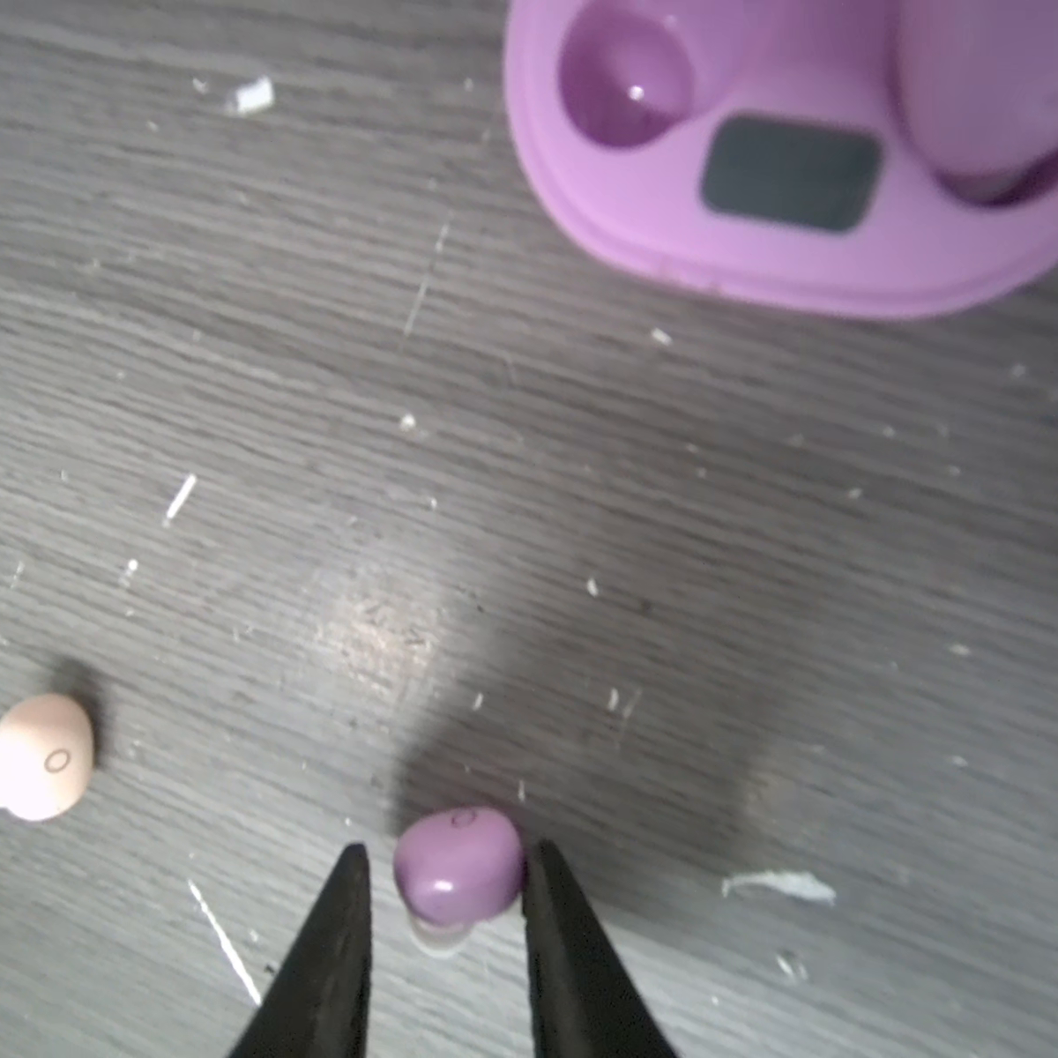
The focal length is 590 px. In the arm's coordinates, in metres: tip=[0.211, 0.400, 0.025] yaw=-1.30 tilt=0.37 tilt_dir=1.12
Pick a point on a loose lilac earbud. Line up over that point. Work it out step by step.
Loose lilac earbud: pixel (456, 868)
Spot straight below the gripper: (445, 873)
Gap right in the picture ~ 0.003 m
Gap up in the picture ~ 0.003 m
Picture right, in the arm's axes = (cos(yaw), sin(yaw)) = (cos(-1.30), sin(-1.30)) = (0.267, -0.964)
Picture up, in the arm's axes = (-sin(yaw), cos(yaw)) = (0.964, 0.267)
Move = gap right * picture right + gap up * picture up = 0.003 * (0.267, -0.964) + 0.003 * (0.964, 0.267) = (0.004, -0.002) m
Goal = tip + move = (0.211, 0.400) + (0.004, -0.002) = (0.215, 0.398) m
Length of the move = sqrt(0.004**2 + (-0.002)**2) = 0.004 m
Lined up to begin with (within 0.02 m)? 0.004 < 0.02, so yes
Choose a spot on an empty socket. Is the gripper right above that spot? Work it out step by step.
Empty socket: pixel (629, 81)
Spot straight below the gripper: (445, 873)
Gap right in the picture ~ 0.021 m
Gap up in the picture ~ 0.099 m
Picture right, in the arm's axes = (cos(yaw), sin(yaw)) = (cos(-1.30), sin(-1.30)) = (0.267, -0.964)
Picture up, in the arm's axes = (-sin(yaw), cos(yaw)) = (0.964, 0.267)
Move = gap right * picture right + gap up * picture up = 0.021 * (0.267, -0.964) + 0.099 * (0.964, 0.267) = (0.101, 0.006) m
Goal = tip + move = (0.211, 0.400) + (0.101, 0.006) = (0.312, 0.406) m
Length of the move = sqrt(0.101**2 + 0.006**2) = 0.101 m
Lined up (within 0.02 m)? 0.101 >= 0.02, so no
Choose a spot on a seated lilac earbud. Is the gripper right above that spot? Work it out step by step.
Seated lilac earbud: pixel (990, 91)
Spot straight below the gripper: (445, 873)
Gap right in the picture ~ 0.051 m
Gap up in the picture ~ 0.093 m
Picture right, in the arm's axes = (cos(yaw), sin(yaw)) = (cos(-1.30), sin(-1.30)) = (0.267, -0.964)
Picture up, in the arm's axes = (-sin(yaw), cos(yaw)) = (0.964, 0.267)
Move = gap right * picture right + gap up * picture up = 0.051 * (0.267, -0.964) + 0.093 * (0.964, 0.267) = (0.103, -0.024) m
Goal = tip + move = (0.211, 0.400) + (0.103, -0.024) = (0.314, 0.376) m
Length of the move = sqrt(0.103**2 + (-0.024)**2) = 0.106 m
Lined up (within 0.02 m)? 0.106 >= 0.02, so no
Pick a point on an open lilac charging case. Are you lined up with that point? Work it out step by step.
Open lilac charging case: pixel (924, 264)
Spot straight below the gripper: (445, 873)
Gap right in the picture ~ 0.049 m
Gap up in the picture ~ 0.081 m
Picture right, in the arm's axes = (cos(yaw), sin(yaw)) = (cos(-1.30), sin(-1.30)) = (0.267, -0.964)
Picture up, in the arm's axes = (-sin(yaw), cos(yaw)) = (0.964, 0.267)
Move = gap right * picture right + gap up * picture up = 0.049 * (0.267, -0.964) + 0.081 * (0.964, 0.267) = (0.091, -0.026) m
Goal = tip + move = (0.211, 0.400) + (0.091, -0.026) = (0.302, 0.374) m
Length of the move = sqrt(0.091**2 + (-0.026)**2) = 0.095 m
Lined up (within 0.02 m)? 0.095 >= 0.02, so no
